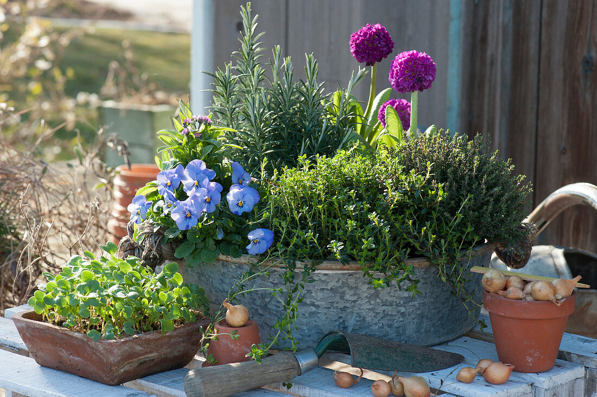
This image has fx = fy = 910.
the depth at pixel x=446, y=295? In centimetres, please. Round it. Approx. 99 centimetres.
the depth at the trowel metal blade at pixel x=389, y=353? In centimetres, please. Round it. Approx. 93 centimetres.
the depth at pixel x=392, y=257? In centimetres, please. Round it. Approx. 92 centimetres.
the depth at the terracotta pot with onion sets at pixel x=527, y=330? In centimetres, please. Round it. Approx. 92 centimetres.
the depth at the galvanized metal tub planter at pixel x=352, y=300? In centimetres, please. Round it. Approx. 95 centimetres.
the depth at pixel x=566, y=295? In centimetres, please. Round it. Approx. 90 centimetres.
